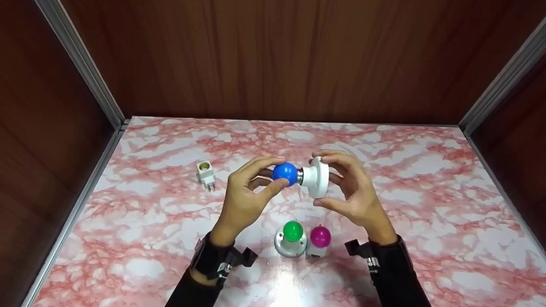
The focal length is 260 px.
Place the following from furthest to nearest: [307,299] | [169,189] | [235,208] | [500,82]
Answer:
[500,82], [169,189], [307,299], [235,208]

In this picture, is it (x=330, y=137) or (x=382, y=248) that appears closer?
(x=382, y=248)

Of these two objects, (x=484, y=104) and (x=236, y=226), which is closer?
(x=236, y=226)

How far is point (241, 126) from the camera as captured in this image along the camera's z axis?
0.853 metres

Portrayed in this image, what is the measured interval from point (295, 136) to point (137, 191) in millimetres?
490

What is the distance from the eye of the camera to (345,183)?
478 mm

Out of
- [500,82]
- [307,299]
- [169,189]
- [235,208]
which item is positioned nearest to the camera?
[235,208]

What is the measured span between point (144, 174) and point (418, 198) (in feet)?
2.459

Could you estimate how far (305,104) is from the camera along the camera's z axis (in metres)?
0.846

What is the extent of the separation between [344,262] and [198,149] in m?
0.507

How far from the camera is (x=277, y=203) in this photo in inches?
26.53

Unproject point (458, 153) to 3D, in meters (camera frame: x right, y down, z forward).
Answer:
(0.563, 0.001, 0.810)

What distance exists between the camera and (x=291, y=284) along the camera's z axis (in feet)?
1.814

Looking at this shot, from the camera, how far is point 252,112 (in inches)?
33.93

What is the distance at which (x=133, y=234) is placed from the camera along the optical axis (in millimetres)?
604

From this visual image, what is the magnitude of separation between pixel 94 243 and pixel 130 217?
3.54 inches

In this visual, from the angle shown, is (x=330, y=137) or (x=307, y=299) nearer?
(x=307, y=299)

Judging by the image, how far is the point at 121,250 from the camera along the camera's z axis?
0.582 m

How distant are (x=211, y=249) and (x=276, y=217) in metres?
0.270

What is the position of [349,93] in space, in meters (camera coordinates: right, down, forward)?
(0.239, -0.187, 0.819)

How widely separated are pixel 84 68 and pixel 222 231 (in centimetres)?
64.7

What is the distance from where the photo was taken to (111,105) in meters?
0.815

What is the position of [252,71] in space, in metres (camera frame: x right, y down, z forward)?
(-0.060, -0.241, 0.762)
